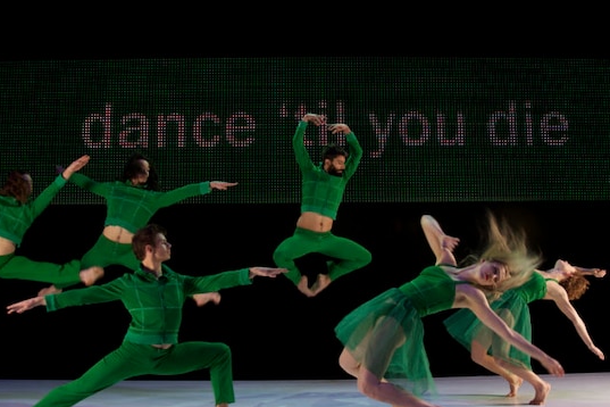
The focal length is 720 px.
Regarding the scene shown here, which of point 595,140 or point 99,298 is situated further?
point 595,140

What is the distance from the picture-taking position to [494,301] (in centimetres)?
463

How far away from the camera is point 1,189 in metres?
5.05

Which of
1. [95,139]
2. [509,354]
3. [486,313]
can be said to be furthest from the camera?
[95,139]

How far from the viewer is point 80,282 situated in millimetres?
5553

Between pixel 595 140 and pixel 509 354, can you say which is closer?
pixel 509 354

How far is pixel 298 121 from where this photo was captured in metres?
5.57

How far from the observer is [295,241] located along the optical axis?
201 inches

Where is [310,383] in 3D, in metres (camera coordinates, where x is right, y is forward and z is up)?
(0.04, 5.48, -1.37)

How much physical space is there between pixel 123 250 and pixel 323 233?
1421 mm

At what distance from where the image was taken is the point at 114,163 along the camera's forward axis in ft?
18.0

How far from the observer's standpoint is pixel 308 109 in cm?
557

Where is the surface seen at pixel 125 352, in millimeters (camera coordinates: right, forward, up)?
(-856, 3420, -712)

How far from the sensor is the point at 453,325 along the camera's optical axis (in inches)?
180

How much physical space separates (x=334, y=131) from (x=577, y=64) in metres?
2.09

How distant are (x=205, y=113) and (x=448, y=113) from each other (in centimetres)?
187

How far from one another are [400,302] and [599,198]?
9.34 feet

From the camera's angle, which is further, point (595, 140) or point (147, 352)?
point (595, 140)

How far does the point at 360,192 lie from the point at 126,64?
2.05m

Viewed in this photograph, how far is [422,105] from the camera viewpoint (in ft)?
18.3

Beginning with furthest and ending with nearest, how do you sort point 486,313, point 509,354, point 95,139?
point 95,139, point 509,354, point 486,313

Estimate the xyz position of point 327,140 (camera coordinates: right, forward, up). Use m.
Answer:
(0.17, 5.51, 0.48)

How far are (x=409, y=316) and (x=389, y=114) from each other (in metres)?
2.47
